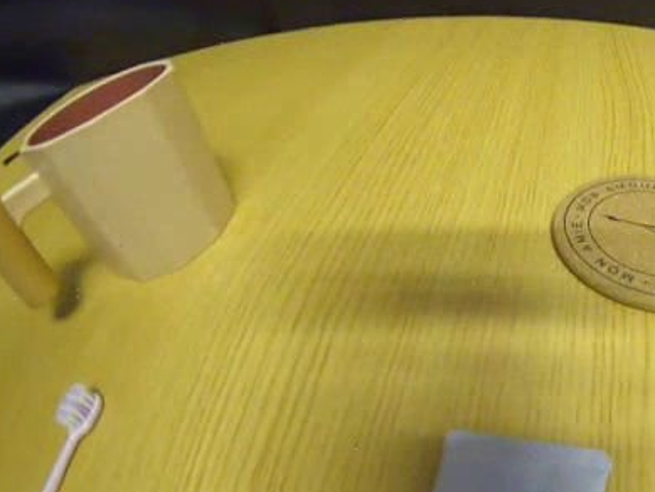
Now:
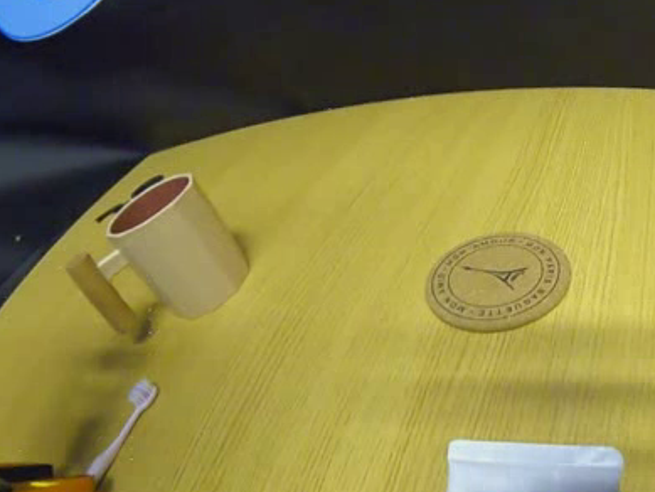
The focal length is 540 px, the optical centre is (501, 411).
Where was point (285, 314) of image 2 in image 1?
[312, 274]
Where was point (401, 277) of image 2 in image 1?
[501, 225]
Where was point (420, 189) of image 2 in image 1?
[481, 113]
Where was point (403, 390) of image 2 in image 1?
[567, 404]
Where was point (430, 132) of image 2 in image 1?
[465, 52]
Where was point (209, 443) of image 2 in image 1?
out of view
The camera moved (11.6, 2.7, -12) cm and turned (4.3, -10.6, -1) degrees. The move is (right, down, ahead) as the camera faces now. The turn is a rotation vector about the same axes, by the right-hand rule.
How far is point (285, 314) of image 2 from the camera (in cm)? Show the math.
Match in image 1: (312, 274)
Lens distortion: too large to triangulate
Depth by eye ≈ 36.5 cm
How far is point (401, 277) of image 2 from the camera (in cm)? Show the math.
Match in image 1: (501, 225)
Lens distortion: too large to triangulate
Depth by eye ≈ 36.3 cm
